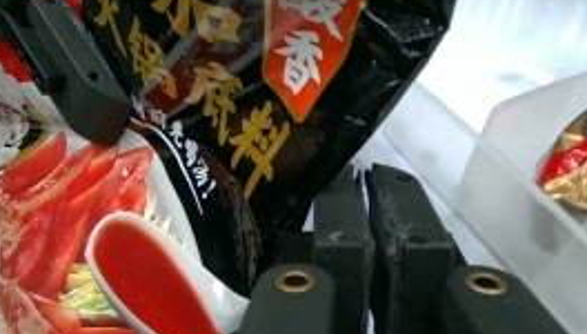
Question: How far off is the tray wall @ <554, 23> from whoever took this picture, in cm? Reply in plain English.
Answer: The range from the camera to the tray wall @ <554, 23> is 28.4 centimeters.

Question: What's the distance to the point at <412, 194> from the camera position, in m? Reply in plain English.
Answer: In this image, the depth of the point at <412, 194> is roughly 0.091 meters.

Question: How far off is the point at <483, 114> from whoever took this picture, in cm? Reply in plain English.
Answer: The z-distance from the camera to the point at <483, 114> is 28.0 centimeters.

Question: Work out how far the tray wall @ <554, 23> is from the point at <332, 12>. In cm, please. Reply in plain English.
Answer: The Euclidean distance from the tray wall @ <554, 23> to the point at <332, 12> measures 25.9 centimeters.

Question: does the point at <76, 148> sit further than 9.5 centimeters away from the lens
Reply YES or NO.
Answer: YES

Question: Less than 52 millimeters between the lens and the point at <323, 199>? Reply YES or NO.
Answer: NO

